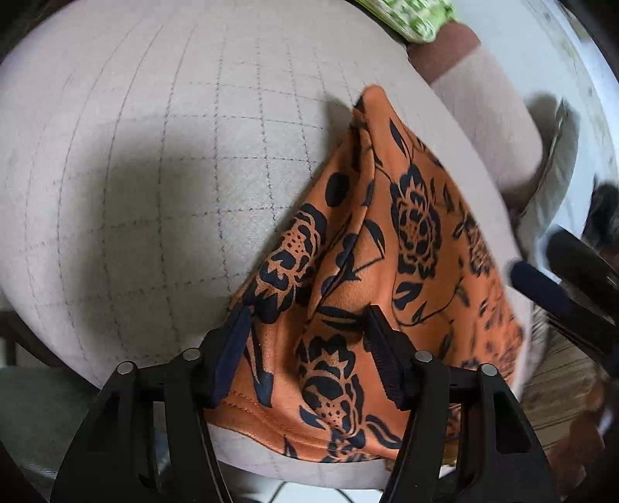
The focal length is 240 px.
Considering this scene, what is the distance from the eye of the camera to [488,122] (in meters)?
0.395

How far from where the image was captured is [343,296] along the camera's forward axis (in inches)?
4.70

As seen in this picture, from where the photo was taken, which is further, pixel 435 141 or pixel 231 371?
pixel 435 141

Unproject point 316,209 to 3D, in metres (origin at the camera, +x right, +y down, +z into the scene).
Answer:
(0.006, -0.028, 0.146)

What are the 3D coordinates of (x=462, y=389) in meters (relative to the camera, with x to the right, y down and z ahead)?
(0.055, 0.047, 0.061)

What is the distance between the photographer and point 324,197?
149 mm

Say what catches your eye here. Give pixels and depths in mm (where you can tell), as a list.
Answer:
- orange cloth (391,247)
- cushion (154,154): 129 mm

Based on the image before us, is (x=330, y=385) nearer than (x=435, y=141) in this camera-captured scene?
Yes

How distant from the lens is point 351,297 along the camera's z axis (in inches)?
4.70

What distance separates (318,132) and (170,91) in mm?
139

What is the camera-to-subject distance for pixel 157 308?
0.115 meters

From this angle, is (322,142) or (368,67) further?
(368,67)

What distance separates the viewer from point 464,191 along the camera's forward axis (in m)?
0.345

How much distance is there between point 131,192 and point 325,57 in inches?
11.44

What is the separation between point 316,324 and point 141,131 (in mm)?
177

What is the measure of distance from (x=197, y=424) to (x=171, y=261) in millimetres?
102

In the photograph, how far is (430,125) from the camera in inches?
13.21

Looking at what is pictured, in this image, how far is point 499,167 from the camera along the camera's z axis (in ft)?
1.507
